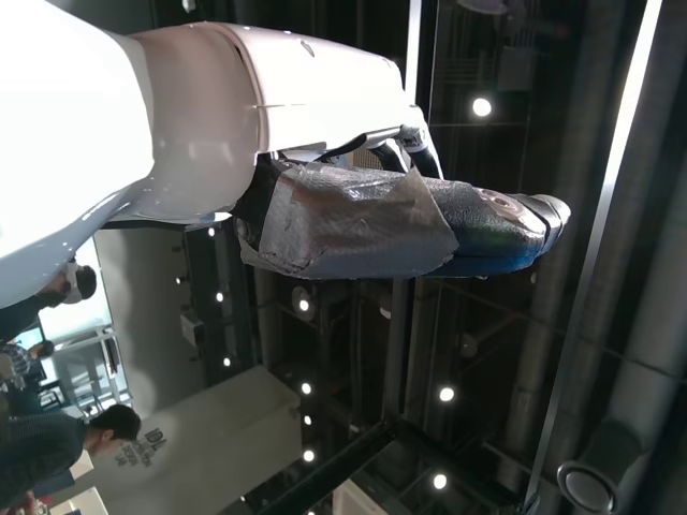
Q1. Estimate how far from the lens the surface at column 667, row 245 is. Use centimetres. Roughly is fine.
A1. I'd estimate 208 centimetres.

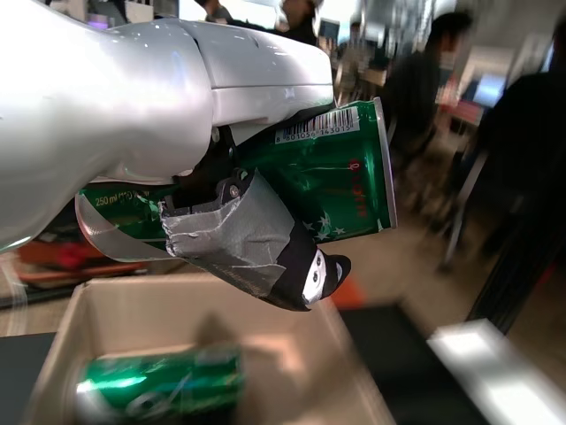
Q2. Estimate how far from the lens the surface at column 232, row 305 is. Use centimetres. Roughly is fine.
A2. I'd estimate 37 centimetres.

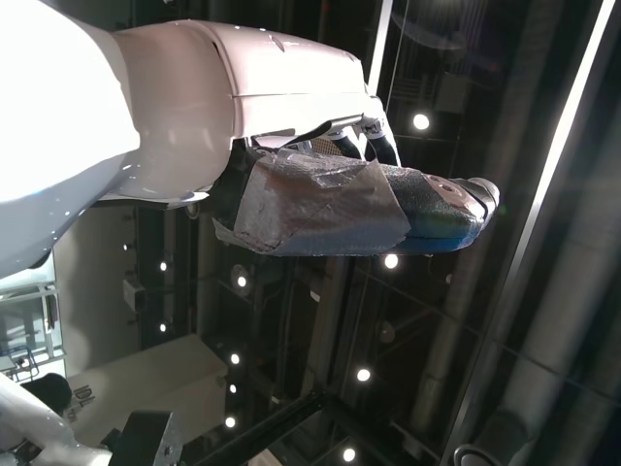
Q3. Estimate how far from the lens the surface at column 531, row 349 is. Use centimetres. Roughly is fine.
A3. I'd estimate 241 centimetres.

